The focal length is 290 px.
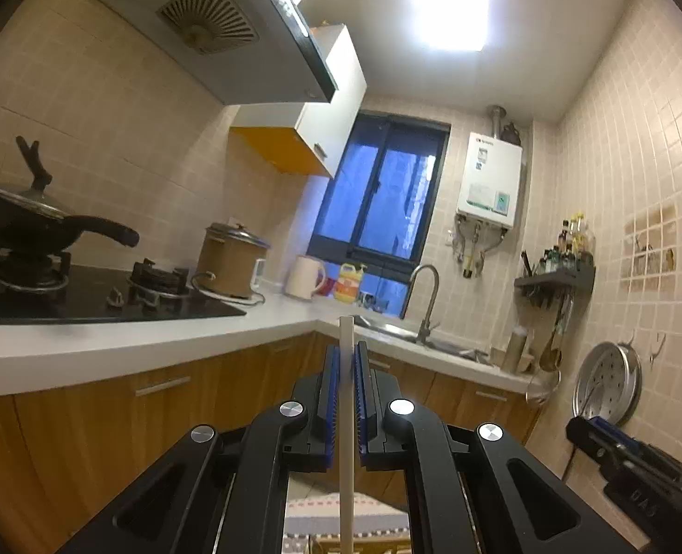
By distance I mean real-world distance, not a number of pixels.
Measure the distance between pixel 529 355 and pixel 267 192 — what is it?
162.3 cm

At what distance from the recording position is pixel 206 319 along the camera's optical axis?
61.6 centimetres

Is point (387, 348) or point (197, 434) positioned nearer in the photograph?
point (197, 434)

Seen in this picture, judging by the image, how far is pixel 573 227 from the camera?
94.4 centimetres

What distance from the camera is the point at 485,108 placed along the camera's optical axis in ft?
4.972

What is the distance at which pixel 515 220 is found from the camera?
144.0 centimetres

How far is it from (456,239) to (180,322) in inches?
58.67

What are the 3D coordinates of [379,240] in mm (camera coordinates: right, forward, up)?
(244, 1791, 232)

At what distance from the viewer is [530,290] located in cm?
111.9

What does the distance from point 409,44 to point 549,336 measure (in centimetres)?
167.8

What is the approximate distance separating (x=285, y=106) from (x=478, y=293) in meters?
1.402

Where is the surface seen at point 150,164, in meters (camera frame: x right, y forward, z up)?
(-0.685, 0.805, 0.408)

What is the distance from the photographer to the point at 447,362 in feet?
3.261

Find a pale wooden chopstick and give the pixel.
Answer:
[346, 439]

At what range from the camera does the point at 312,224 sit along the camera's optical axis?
1801 millimetres

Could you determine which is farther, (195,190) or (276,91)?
(195,190)

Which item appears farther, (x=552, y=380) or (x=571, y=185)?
(x=571, y=185)

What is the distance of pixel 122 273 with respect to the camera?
708 millimetres
